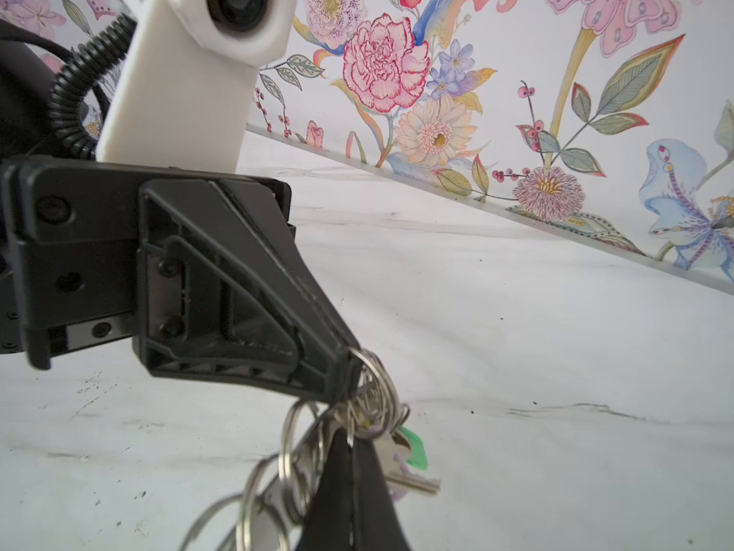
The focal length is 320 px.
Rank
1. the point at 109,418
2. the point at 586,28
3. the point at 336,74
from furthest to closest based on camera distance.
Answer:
the point at 336,74 → the point at 586,28 → the point at 109,418

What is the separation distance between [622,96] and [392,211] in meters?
0.30

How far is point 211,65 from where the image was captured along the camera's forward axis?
0.10 metres

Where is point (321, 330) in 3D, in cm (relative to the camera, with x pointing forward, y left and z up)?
(8.3, 1.2, -1.3)

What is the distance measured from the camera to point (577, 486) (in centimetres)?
28.4

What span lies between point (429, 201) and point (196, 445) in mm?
437

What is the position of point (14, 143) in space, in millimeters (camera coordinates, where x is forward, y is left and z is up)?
(121, 144, 50)

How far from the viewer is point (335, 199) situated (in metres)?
0.54

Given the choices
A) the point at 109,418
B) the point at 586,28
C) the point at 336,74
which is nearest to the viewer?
the point at 109,418

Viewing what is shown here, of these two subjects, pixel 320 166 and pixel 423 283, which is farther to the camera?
pixel 320 166

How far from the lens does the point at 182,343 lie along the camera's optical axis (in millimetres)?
110

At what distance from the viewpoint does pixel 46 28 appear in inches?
18.74

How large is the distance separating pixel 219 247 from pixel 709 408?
44.6cm

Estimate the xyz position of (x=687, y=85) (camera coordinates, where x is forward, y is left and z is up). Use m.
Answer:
(0.344, -0.329, 0.183)

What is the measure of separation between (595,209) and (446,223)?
201 millimetres

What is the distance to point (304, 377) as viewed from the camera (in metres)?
0.09

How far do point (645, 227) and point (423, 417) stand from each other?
389 mm

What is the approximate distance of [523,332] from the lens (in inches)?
14.81

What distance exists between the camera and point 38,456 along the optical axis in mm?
299

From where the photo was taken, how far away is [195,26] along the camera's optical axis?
8.5 cm

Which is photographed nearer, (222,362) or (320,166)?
(222,362)

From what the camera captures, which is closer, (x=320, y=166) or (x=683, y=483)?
(x=683, y=483)

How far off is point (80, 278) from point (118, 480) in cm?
29.0
